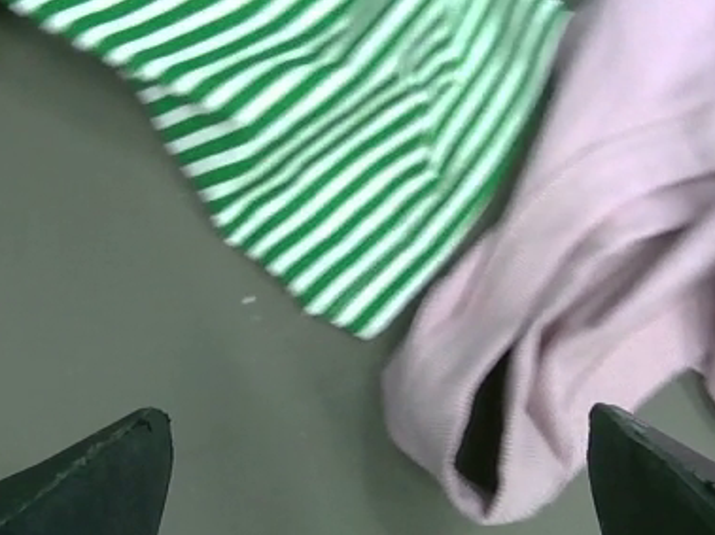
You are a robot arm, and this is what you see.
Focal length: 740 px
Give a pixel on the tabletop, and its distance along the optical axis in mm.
x=135, y=310, 249mm
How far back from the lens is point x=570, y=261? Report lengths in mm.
In this image, the depth of point x=570, y=261 is roughly 266mm.
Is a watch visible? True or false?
false
